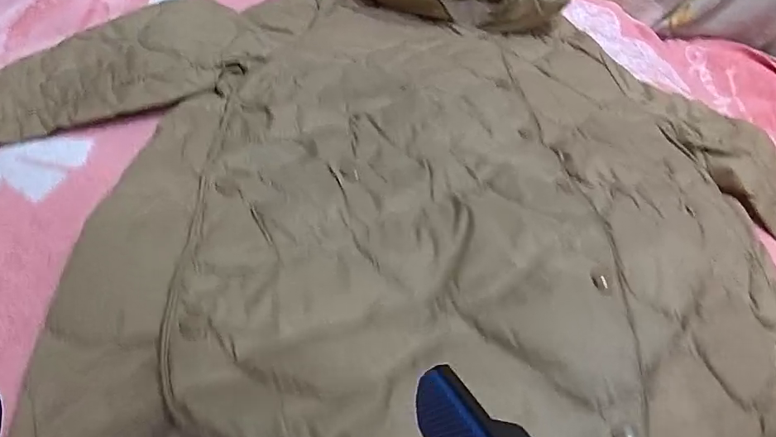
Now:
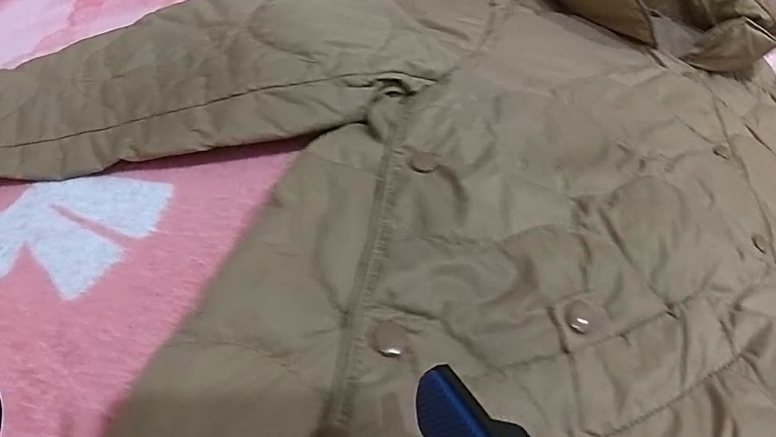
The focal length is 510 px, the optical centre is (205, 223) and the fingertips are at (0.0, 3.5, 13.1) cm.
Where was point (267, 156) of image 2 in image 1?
[154, 117]
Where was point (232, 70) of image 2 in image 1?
[128, 67]
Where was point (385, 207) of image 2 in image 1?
[223, 127]
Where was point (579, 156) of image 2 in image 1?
[361, 91]
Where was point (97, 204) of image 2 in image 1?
[46, 153]
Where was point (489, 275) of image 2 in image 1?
[286, 154]
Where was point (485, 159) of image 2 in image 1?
[290, 98]
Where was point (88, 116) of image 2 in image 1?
[34, 102]
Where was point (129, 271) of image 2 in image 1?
[72, 183]
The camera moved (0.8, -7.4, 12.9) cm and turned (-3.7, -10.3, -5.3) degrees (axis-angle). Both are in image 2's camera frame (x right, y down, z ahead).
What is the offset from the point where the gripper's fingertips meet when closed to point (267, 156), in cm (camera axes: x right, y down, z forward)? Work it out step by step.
Match in image 1: (154, 117)
Lens distortion: small
Corrected for the turn = (154, 117) rotated by (3.7, 10.3, 5.3) degrees = (257, 82)
Parallax in y = 82 - 156 = -74 px
Pixels from centre = 82 - 223 = -141 px
Depth = (focal length * move down - pixels from centre * move ahead) / parallax = (510 * (-7.4) - (-141) * 12.9) / (-74) = (-3774 - (-1818.9)) / (-74) = -1955.1 / (-74) = 26.4 cm
Right of the camera = (x - centre x) * depth / focal length = (267 - 205) * 26.4 / 510 = 3.2 cm
Down from the camera = (y - centre y) * depth / focal length = (156 - 223) * 26.4 / 510 = -3.5 cm
Offset = (right, down, depth) - fingertips = (3.2, -3.5, 26.4) - (0.0, 3.5, 13.1) = (3.2, -7.0, 13.3) cm
Would closing now pinch that exact spot? no
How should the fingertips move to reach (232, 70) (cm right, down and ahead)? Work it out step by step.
Match in image 1: (128, 67)
Lens distortion: too large to triangulate
Depth ≈ 27.3 cm
Right of the camera ≈ 1.5 cm
Down from the camera ≈ -8.4 cm
Offset = (right, down, depth) - fingertips = (1.5, -8.4, 27.3) - (0.0, 3.5, 13.1) = (1.5, -11.9, 14.2) cm
Would closing now pinch that exact spot? no
